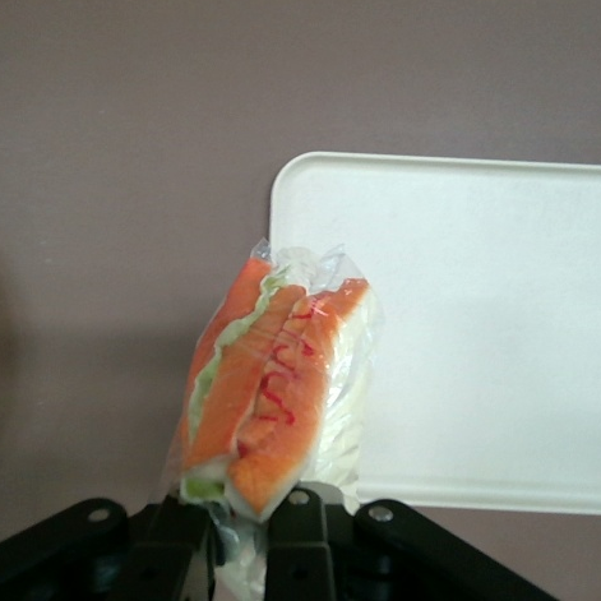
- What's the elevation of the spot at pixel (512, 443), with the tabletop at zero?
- It's 0 mm up.
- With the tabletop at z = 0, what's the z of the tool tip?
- The drop is 223 mm.
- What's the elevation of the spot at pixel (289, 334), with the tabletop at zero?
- Its height is 222 mm.
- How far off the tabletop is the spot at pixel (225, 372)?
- Its height is 238 mm.
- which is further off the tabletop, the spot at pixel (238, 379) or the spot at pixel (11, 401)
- The spot at pixel (238, 379) is higher.
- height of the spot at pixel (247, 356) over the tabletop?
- Its height is 233 mm.
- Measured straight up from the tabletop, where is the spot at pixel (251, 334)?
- It's 222 mm up.
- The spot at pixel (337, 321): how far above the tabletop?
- It's 208 mm up.
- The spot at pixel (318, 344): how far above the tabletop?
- It's 223 mm up.
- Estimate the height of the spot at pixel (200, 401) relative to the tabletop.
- It's 244 mm up.
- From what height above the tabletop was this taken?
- The camera is at 382 mm.
